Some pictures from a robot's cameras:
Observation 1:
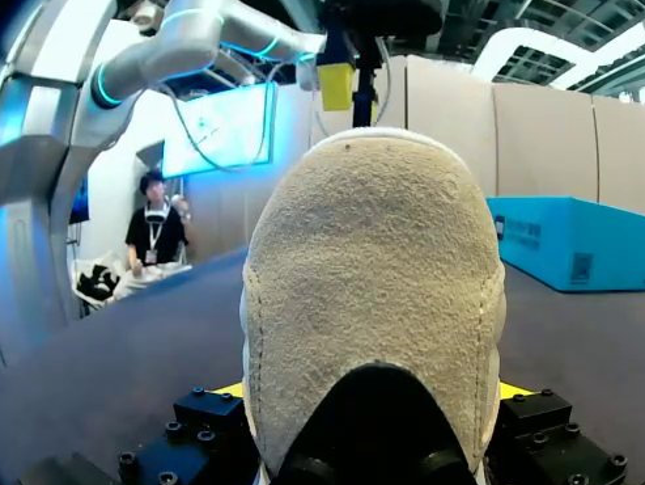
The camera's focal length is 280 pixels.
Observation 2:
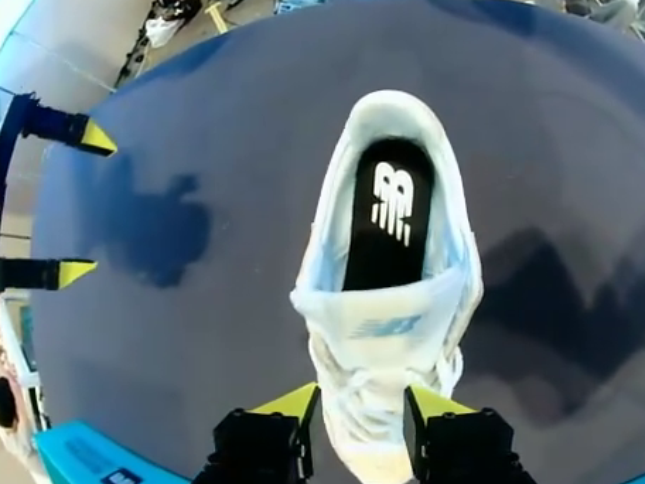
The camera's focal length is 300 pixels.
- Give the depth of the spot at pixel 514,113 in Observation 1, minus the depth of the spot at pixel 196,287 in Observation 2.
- 1.149 m
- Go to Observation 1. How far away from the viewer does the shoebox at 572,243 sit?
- around 0.268 m
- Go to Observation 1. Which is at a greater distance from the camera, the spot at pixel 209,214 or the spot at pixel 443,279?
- the spot at pixel 209,214
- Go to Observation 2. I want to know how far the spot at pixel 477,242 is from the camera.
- around 0.228 m
